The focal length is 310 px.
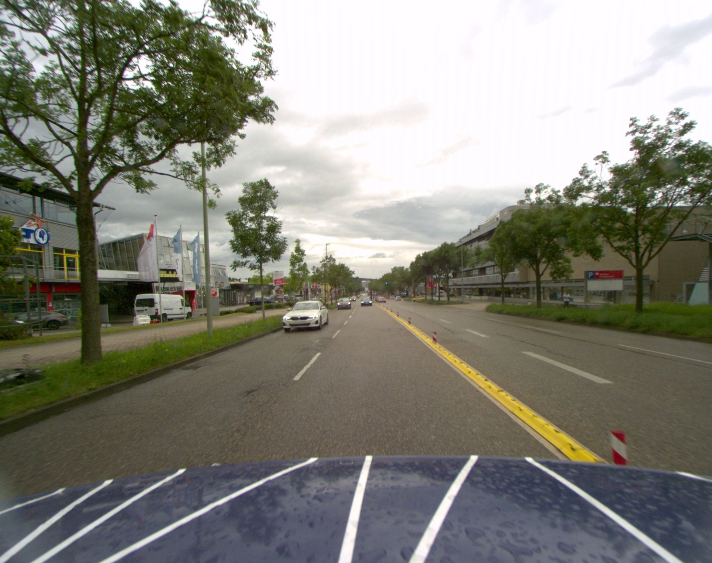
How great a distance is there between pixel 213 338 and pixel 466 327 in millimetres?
10819

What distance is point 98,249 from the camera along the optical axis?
33.1m

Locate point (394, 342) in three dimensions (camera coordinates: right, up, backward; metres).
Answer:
(1.34, -2.10, -10.45)

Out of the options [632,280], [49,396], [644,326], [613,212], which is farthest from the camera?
[632,280]

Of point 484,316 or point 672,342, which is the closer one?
point 672,342

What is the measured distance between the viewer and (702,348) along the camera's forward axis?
848 centimetres

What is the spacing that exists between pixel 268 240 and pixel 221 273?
5112 cm

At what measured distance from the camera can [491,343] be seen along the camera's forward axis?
9499 mm

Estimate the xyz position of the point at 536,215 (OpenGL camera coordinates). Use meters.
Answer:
(13.60, 4.89, -23.17)

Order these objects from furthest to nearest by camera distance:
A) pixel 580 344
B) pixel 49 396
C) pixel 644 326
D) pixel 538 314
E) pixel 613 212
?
pixel 538 314 > pixel 613 212 > pixel 644 326 > pixel 580 344 > pixel 49 396

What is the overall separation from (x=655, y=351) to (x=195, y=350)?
12.9m

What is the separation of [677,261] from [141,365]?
42.3 m

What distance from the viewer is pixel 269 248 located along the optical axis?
17323mm

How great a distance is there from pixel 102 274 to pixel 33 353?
2569 centimetres

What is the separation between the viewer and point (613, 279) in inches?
982

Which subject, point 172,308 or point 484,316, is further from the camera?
point 172,308

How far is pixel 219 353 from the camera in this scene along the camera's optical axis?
990cm

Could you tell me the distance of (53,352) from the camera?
32.8 feet

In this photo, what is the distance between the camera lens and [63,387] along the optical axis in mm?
5560

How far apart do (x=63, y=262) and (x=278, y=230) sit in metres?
29.4

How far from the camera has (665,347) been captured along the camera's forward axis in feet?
28.4

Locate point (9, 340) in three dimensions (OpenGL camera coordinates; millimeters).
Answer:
(-12000, -2092, -11280)

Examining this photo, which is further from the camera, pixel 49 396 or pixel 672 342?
pixel 672 342
